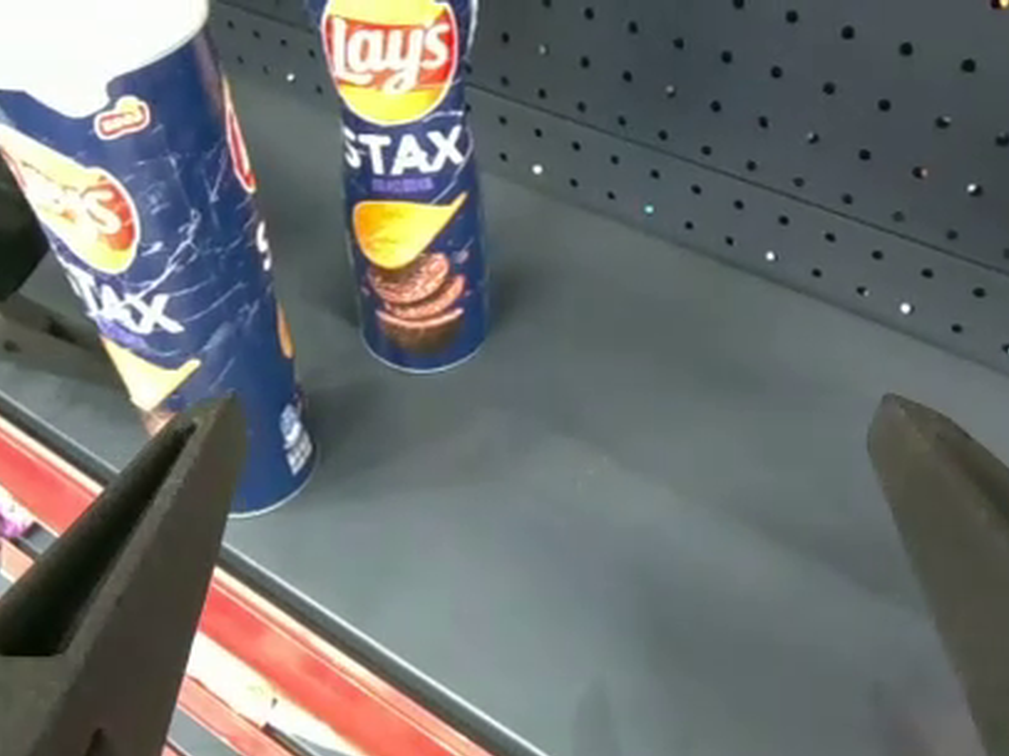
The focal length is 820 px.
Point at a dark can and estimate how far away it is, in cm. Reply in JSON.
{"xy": [115, 138], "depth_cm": 20.5}
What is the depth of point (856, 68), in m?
0.354
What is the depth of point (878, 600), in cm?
32.9
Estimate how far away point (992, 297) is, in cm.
39.1
